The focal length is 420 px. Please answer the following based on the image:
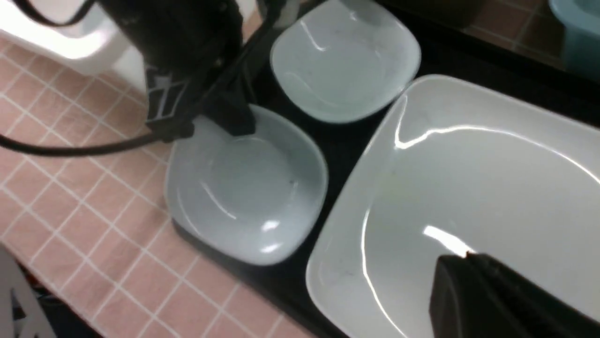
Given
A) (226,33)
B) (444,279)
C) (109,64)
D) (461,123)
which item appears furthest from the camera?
(461,123)

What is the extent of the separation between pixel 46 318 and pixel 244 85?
1.385ft

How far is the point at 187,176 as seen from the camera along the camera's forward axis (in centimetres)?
38.8

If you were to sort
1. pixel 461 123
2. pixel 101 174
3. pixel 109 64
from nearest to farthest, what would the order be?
1. pixel 109 64
2. pixel 461 123
3. pixel 101 174

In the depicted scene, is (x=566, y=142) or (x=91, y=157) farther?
(x=91, y=157)

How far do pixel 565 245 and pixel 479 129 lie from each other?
0.116 m

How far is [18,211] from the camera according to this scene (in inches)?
17.50

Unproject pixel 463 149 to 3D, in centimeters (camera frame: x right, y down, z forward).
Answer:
(13.6, -2.4, 37.5)

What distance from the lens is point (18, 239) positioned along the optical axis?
43.2 cm

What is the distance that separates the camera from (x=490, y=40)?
410 mm

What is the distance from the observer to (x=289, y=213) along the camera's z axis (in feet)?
1.260

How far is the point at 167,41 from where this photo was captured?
0.247m

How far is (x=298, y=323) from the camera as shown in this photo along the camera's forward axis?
0.357 metres

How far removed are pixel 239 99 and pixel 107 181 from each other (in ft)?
0.706

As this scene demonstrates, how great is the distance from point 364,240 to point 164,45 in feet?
0.720

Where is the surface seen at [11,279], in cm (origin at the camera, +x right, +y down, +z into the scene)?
(-33.4, 11.5, 48.0)

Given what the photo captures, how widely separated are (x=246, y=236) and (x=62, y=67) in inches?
12.52

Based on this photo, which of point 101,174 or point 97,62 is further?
point 101,174

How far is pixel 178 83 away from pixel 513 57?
1.001 ft

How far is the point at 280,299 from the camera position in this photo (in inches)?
14.24

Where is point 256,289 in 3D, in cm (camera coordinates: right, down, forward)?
(-4.5, 9.8, 36.9)

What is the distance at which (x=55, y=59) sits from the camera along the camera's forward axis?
32.4 cm

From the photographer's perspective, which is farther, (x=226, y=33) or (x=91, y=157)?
(x=91, y=157)
